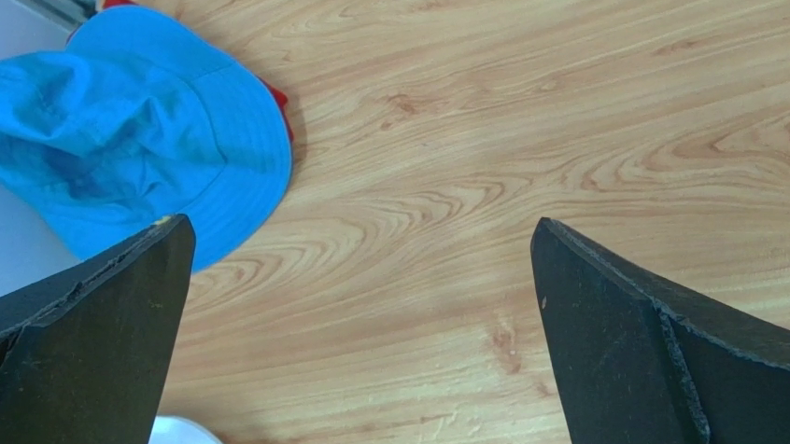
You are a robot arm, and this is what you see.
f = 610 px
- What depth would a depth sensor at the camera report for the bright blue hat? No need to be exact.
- Roughly 41 centimetres.
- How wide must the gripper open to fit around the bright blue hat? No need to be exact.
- Roughly 20 centimetres.
